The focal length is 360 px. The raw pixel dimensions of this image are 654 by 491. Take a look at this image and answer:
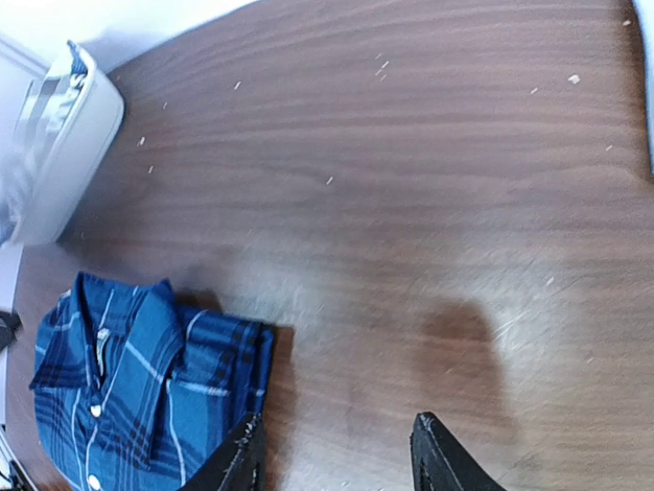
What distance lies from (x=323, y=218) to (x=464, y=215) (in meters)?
0.088

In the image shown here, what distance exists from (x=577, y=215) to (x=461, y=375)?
108 mm

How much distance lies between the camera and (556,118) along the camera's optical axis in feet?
0.577

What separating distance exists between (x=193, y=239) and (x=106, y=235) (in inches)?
5.96

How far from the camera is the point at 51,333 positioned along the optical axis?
0.882 ft

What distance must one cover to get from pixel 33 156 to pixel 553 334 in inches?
22.70

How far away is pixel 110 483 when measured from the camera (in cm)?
20.0

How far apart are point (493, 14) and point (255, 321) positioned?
28.0 cm

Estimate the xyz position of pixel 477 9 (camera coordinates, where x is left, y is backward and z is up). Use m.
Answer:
(-0.117, -0.217, 0.184)

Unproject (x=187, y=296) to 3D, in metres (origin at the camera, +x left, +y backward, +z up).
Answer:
(0.109, -0.261, -0.040)

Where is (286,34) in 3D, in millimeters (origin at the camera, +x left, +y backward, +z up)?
(39, -296, 200)

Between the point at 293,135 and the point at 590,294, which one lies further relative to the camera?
the point at 293,135

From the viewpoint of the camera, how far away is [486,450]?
0.495 feet

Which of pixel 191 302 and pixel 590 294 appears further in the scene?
pixel 191 302

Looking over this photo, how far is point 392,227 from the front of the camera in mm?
205

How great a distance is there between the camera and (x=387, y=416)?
0.178m

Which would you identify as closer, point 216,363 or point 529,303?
point 529,303

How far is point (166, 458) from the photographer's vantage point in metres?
0.191

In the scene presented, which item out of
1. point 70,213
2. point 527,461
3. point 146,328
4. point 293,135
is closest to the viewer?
point 527,461

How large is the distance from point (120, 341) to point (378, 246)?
0.205 m

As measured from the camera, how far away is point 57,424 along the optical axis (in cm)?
24.8

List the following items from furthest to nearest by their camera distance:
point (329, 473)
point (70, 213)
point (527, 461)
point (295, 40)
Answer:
1. point (70, 213)
2. point (295, 40)
3. point (329, 473)
4. point (527, 461)

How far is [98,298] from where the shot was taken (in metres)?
0.267
